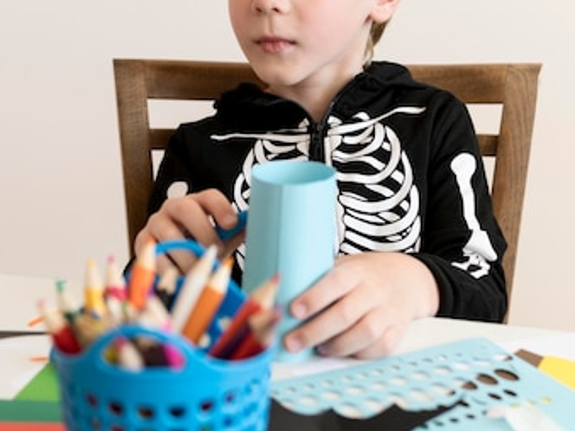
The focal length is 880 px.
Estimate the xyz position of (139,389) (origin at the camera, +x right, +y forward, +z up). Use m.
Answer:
(-0.07, 0.42, -0.08)

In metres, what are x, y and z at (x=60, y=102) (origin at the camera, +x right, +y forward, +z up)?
(-0.48, 1.82, 0.24)

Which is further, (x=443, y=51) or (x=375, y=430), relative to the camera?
(x=443, y=51)

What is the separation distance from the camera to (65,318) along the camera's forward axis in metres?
0.45

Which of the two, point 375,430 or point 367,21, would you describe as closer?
point 375,430

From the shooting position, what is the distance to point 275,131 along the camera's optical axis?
3.60 feet

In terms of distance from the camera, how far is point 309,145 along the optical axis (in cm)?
107

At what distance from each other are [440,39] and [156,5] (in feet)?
1.81

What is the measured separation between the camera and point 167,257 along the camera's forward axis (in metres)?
0.71

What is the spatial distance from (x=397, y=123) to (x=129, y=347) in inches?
28.0

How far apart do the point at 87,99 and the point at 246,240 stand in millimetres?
1235

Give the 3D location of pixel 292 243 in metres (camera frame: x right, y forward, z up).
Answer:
(0.00, 0.64, -0.02)

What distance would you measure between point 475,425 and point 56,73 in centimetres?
140

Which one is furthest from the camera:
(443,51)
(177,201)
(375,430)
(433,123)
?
(443,51)

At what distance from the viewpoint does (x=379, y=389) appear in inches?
25.5

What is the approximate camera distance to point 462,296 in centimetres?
85

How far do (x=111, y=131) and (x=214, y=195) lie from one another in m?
1.10

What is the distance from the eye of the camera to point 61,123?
1830mm

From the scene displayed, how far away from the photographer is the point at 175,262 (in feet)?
2.31

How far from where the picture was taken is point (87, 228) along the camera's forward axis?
188 cm

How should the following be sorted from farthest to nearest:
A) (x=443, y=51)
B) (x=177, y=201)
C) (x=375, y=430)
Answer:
1. (x=443, y=51)
2. (x=177, y=201)
3. (x=375, y=430)

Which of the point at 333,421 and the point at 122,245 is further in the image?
the point at 122,245

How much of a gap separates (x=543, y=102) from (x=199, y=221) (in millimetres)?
1066
